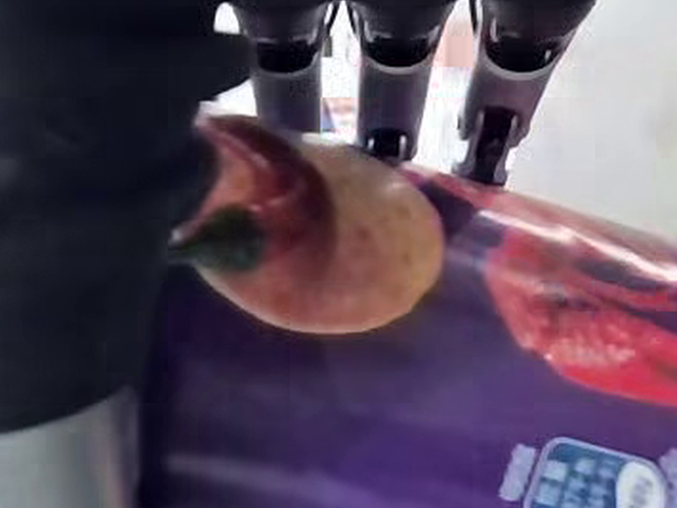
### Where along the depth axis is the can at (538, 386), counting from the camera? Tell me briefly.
Looking through the camera, the can at (538, 386) is about 9.1 cm away.

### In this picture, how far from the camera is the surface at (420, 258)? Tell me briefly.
From where the picture was taken, the surface at (420, 258) is about 9.6 cm away.

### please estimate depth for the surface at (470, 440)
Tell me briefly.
In camera coordinates, the surface at (470, 440) has a depth of 8.6 cm.

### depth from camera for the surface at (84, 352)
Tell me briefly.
From the viewpoint of this photo, the surface at (84, 352) is 6.2 cm away.

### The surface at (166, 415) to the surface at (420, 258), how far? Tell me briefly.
The surface at (166, 415) and the surface at (420, 258) are 4.7 cm apart.

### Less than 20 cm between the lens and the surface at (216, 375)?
yes

